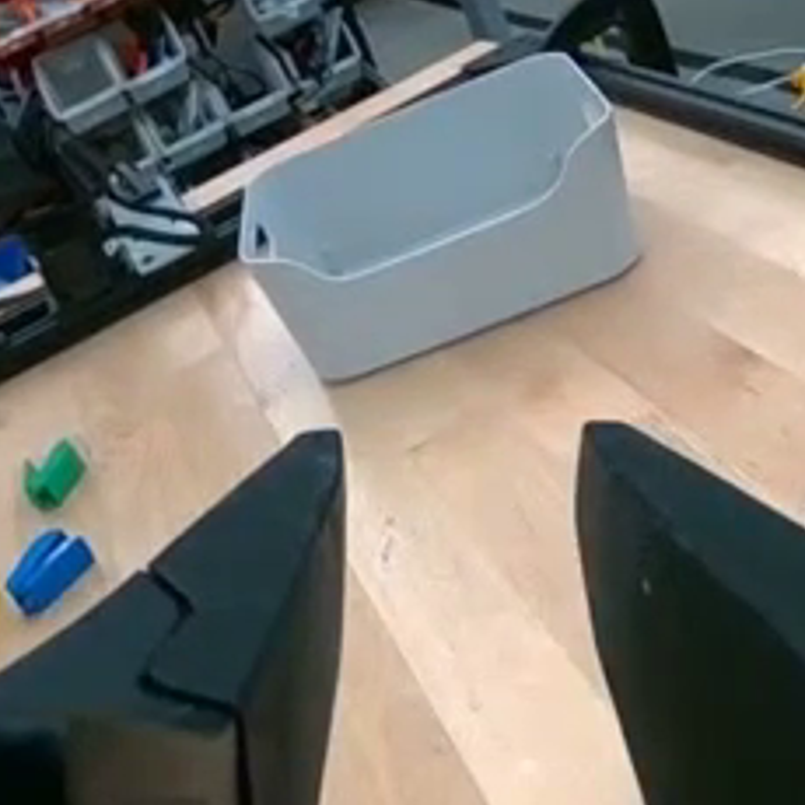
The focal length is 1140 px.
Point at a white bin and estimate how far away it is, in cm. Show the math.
Position in the image: (449, 246)
Opposite edges: (265, 290), (616, 149)
Apparent span = √((616 - 265)² + (290 - 149)²) = 378 px
Physical span ≈ 17.9 cm
Depth = focal length × physical span / apparent span = 1140 × 17.9 / 378 = 54.0 cm
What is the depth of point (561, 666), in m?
0.370
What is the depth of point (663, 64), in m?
0.817
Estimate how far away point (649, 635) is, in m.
0.086
